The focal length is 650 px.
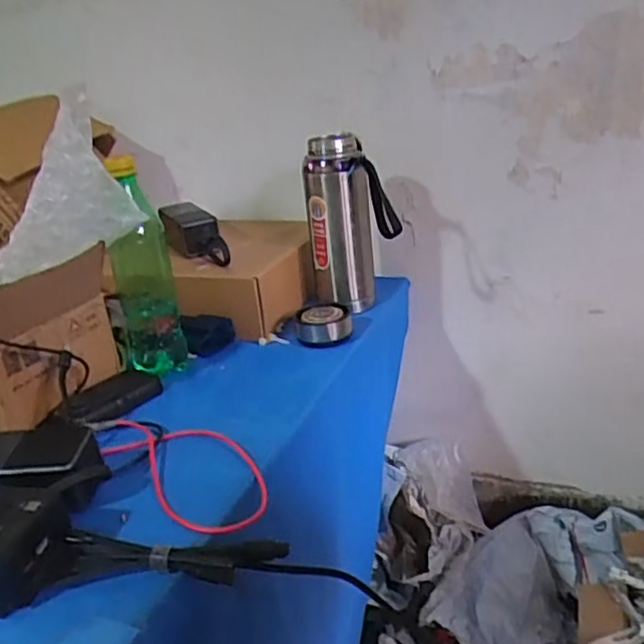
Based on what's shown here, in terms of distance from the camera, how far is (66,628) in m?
0.41

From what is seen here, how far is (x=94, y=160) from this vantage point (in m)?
0.63

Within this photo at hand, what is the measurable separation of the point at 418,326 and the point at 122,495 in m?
0.54

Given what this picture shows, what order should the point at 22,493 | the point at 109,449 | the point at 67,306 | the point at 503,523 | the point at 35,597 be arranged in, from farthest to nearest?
the point at 503,523 → the point at 67,306 → the point at 109,449 → the point at 22,493 → the point at 35,597

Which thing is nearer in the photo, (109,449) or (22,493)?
(22,493)

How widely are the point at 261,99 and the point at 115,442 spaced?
1.821ft

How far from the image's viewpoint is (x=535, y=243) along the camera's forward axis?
861mm

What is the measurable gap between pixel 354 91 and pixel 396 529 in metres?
0.62

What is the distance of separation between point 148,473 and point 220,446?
2.57 inches

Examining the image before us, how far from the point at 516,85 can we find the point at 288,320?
40.4 cm

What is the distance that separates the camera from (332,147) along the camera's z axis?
755mm

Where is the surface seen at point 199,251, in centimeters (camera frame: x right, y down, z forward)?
(-16.3, -9.4, 86.4)

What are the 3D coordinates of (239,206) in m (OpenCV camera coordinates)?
(-0.135, -0.190, 1.070)

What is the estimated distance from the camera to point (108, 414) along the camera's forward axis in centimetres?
63.4

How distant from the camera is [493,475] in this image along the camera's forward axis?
1027 mm

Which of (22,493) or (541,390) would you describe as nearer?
(22,493)

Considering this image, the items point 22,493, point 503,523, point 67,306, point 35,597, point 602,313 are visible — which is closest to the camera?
point 35,597

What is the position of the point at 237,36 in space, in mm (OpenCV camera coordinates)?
(-114, -387, 883)

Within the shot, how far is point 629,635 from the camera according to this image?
2.628 ft

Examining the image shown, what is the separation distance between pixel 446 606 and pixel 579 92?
71.8cm

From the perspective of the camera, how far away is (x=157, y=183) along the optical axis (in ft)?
3.50

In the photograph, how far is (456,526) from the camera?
980mm
